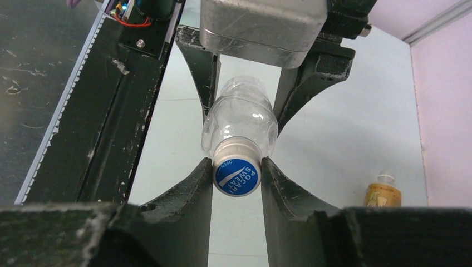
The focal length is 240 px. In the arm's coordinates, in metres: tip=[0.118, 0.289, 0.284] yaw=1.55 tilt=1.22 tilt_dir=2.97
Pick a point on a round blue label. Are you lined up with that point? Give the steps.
Round blue label: pixel (236, 173)
Where the gripper would land if it went straight down: (236, 162)
Error right in the picture ≈ -0.005 m
Error up in the picture ≈ -0.009 m
Picture right, in the arm's axes = (cos(yaw), sin(yaw)) = (cos(1.55), sin(1.55)) = (0.021, 1.000)
Picture up, in the arm's axes = (-sin(yaw), cos(yaw)) = (-1.000, 0.021)
Move = error right × picture right + error up × picture up = -0.005 × (0.021, 1.000) + (-0.009) × (-1.000, 0.021) = (0.009, -0.005) m
Goal = tip + move = (0.118, 0.289) + (0.009, -0.005) = (0.127, 0.284) m
Length of the move = √(0.009² + (-0.005)²) = 0.010 m
Lined up (within 0.02 m)? 0.010 < 0.02, so yes
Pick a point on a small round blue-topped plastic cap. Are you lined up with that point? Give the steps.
Small round blue-topped plastic cap: pixel (236, 156)
Where the gripper would land if it went straight down: (236, 162)
Error right in the picture ≈ -0.007 m
Error up in the picture ≈ 0.000 m
Picture right, in the arm's axes = (cos(yaw), sin(yaw)) = (cos(1.55), sin(1.55)) = (0.021, 1.000)
Picture up, in the arm's axes = (-sin(yaw), cos(yaw)) = (-1.000, 0.021)
Move = error right × picture right + error up × picture up = -0.007 × (0.021, 1.000) + 0.000 × (-1.000, 0.021) = (0.000, -0.007) m
Goal = tip + move = (0.118, 0.289) + (0.000, -0.007) = (0.118, 0.282) m
Length of the move = √(0.000² + (-0.007)²) = 0.007 m
Lined up (within 0.02 m)? 0.007 < 0.02, so yes
